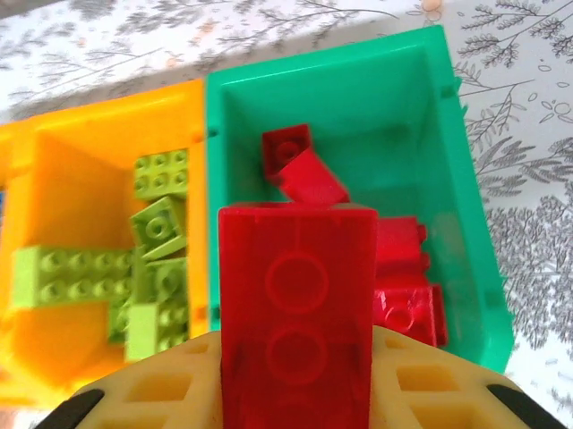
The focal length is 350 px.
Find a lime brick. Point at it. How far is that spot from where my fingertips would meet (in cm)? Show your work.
Where the fingertips would meet: at (293, 347), depth ≈ 9.3 cm
Lime brick: at (159, 172), depth ≈ 24.5 cm
Ahead = object depth - fingertip depth = 24.5 - 9.3 = 15.2 cm
Right of the fingertips ≈ -9.2 cm
Down from the fingertips ≈ -6.5 cm
Straight-line distance = √(ahead² + right² + down²) = √(15.2² + (-9.2)² + (-6.5)²) = 18.9 cm
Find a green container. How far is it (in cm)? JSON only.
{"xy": [377, 100], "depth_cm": 19.1}
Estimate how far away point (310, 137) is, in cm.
22.0
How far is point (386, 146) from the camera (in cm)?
22.9
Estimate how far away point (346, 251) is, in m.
0.07
